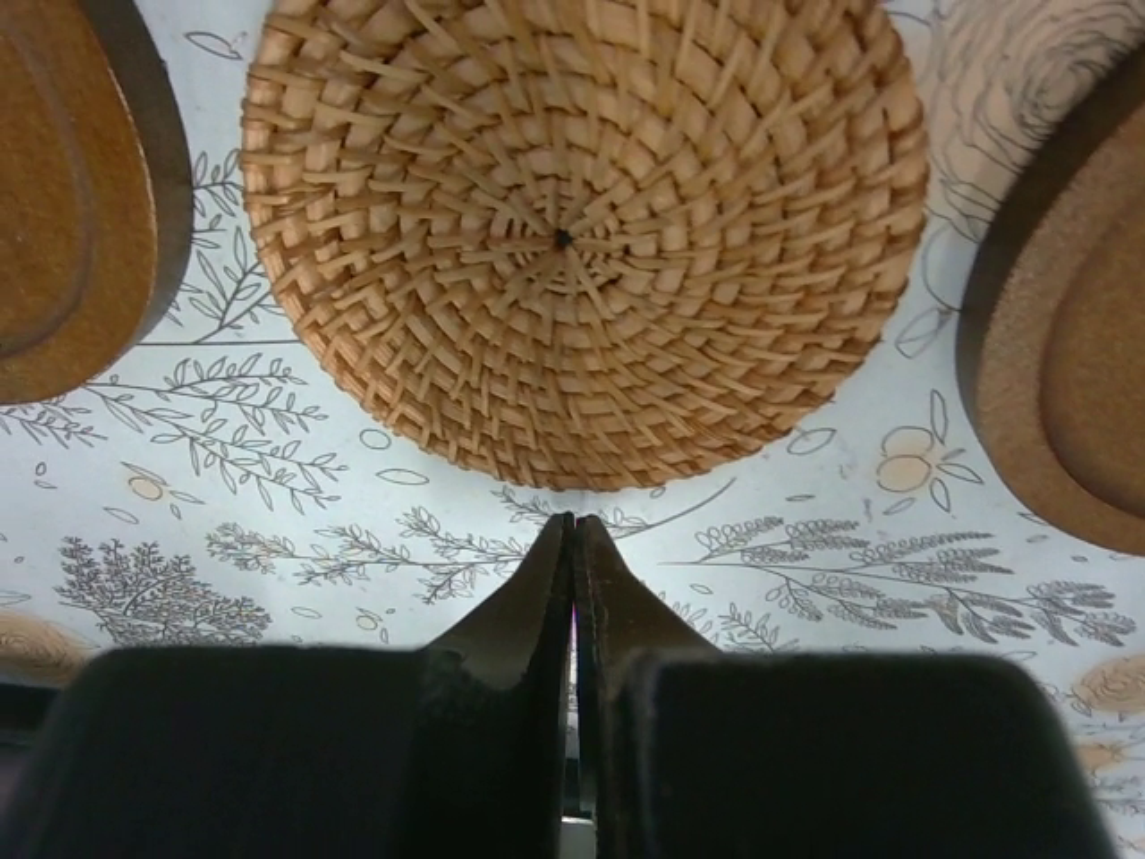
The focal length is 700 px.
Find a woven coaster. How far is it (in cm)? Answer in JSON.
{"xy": [591, 240], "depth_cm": 11.1}
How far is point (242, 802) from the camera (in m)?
0.03
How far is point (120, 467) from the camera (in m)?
0.16
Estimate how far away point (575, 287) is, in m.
0.12
